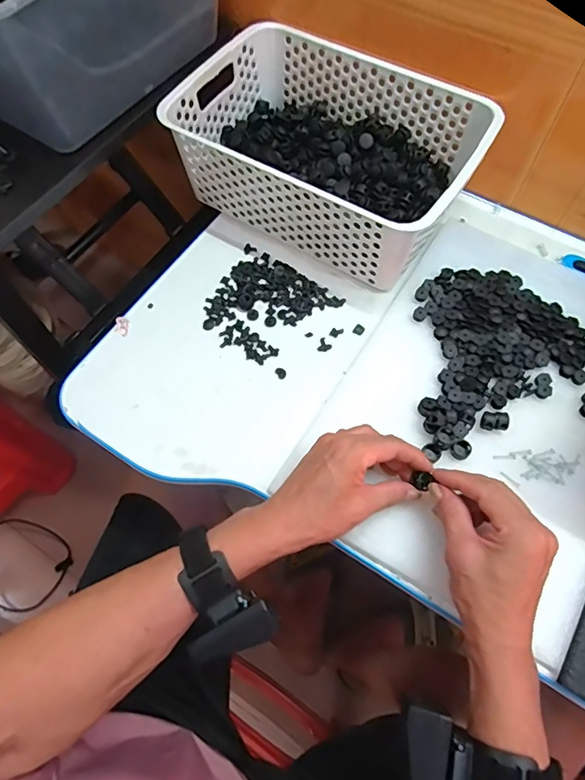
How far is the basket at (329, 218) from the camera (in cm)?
55.4
